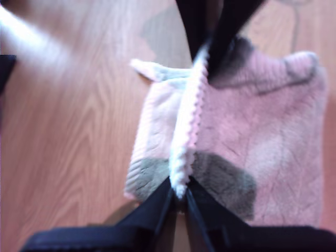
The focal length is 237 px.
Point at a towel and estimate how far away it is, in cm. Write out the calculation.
Pixel: (263, 115)
Edge pixels: (138, 126), (321, 134)
Apparent size = sqrt((321 - 138)^2 + (134 - 126)^2) = 183 px
Physical size ≈ 15.7 cm
Distance = focal length * physical size / apparent size = 237 * 15.7 / 183 = 20.3 cm
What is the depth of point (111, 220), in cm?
22.2
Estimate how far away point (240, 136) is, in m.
0.191
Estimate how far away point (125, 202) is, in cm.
22.4
